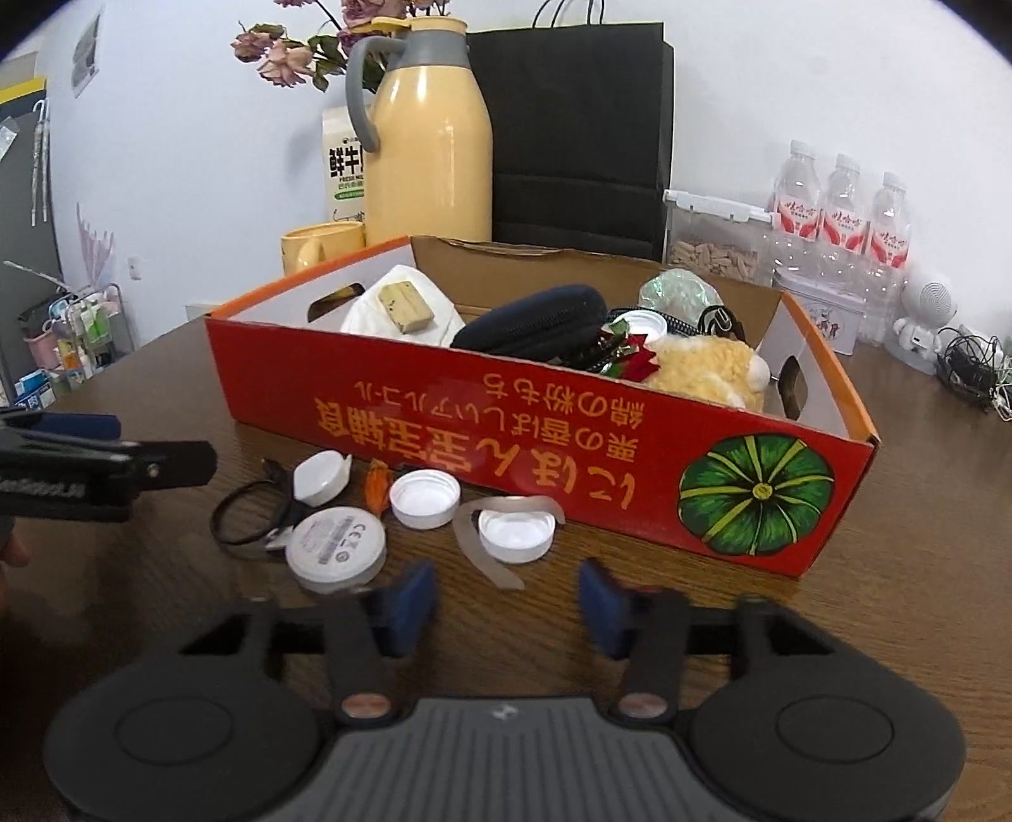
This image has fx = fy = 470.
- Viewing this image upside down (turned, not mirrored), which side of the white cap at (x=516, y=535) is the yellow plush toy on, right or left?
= left
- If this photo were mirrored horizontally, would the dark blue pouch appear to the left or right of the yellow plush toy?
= right
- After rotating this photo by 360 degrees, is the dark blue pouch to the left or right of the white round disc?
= right
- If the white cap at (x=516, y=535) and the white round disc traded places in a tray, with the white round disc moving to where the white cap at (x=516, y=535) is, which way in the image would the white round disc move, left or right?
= right
